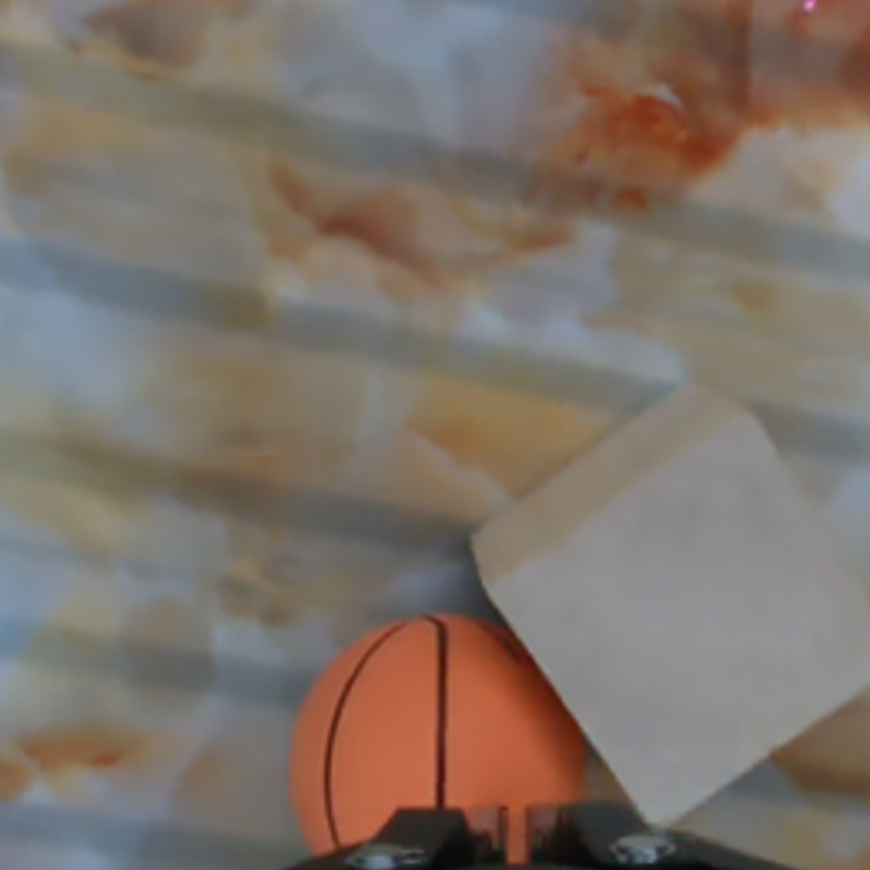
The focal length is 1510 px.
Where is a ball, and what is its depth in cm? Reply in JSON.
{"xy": [436, 727], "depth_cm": 28.7}
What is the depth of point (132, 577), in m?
0.33
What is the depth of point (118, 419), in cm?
32.9
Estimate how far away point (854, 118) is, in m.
0.33
